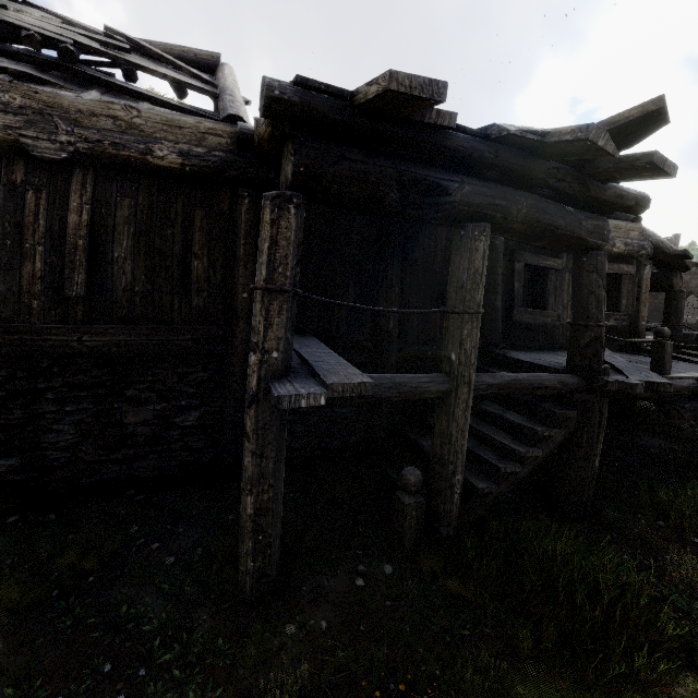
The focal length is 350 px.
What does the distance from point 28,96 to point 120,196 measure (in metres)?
1.36

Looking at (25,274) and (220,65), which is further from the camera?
(220,65)

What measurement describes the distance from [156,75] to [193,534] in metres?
7.08

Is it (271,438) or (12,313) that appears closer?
(271,438)

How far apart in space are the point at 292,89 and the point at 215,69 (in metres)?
7.53

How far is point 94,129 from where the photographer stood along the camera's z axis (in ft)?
14.5

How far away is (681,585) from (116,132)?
886cm

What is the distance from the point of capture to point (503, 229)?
4.28 meters

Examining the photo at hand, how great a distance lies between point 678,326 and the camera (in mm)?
9609

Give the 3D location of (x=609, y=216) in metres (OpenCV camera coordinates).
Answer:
(6.57, -3.35, 8.82)

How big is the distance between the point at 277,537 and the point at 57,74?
7.37 metres

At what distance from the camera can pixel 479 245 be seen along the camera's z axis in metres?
4.05

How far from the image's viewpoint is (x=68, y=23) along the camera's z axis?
20.5ft

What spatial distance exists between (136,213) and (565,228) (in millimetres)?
5697

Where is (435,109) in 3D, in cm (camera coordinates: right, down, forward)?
(79, -219, 320)

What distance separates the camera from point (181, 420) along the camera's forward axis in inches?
205

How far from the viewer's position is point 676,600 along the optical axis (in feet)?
12.7

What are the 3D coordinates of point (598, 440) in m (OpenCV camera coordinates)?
(3.70, 1.35, 5.18)

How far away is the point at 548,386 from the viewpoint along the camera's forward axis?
15.5 ft

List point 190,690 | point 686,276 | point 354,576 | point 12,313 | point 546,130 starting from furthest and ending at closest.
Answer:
point 686,276, point 12,313, point 354,576, point 546,130, point 190,690

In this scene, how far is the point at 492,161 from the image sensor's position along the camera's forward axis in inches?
150

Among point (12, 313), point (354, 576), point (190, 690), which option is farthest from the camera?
point (12, 313)

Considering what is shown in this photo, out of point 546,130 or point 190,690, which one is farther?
point 546,130
